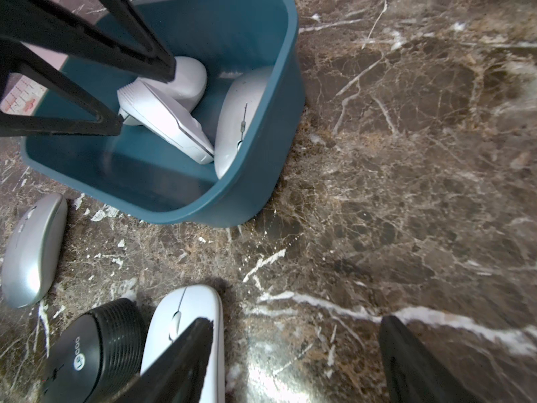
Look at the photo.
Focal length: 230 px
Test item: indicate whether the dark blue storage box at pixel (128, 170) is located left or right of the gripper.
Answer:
left
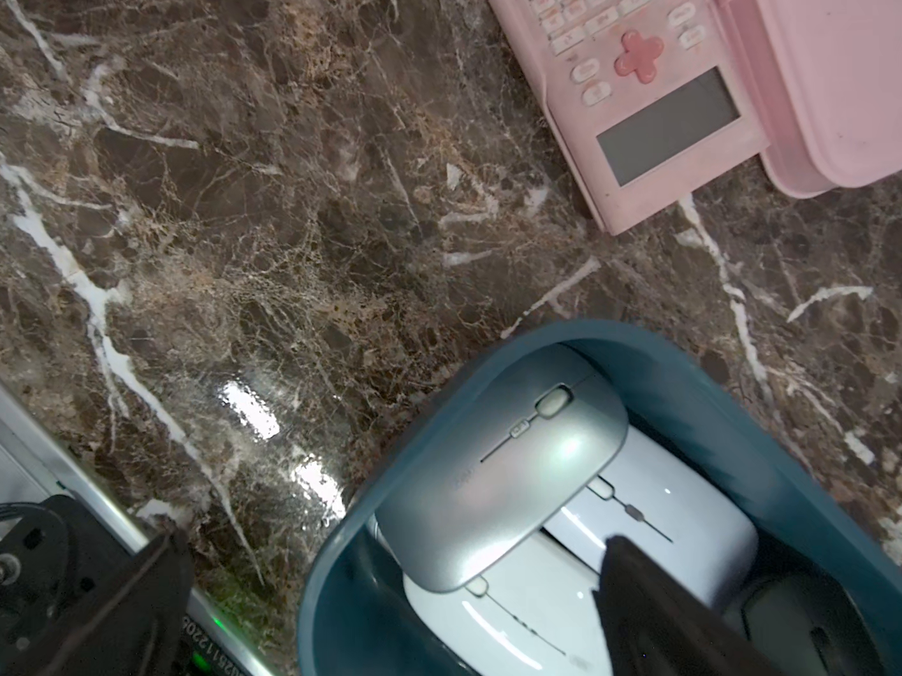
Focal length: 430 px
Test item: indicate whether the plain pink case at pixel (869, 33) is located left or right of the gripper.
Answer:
right
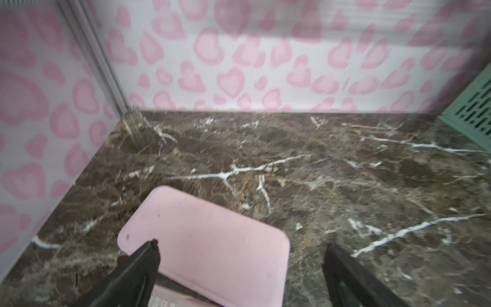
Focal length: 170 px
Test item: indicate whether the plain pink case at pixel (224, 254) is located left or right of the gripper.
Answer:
left
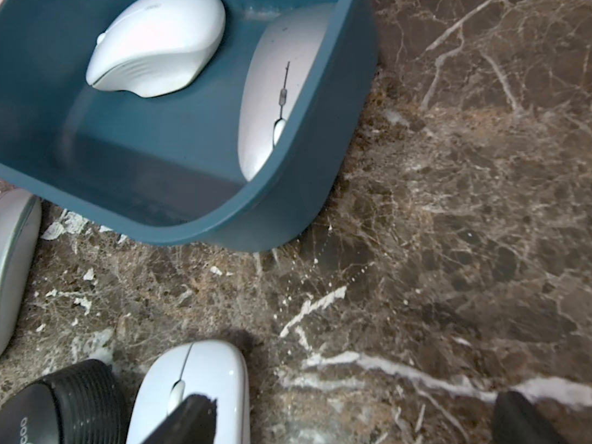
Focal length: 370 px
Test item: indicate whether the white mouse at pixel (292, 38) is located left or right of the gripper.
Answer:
left
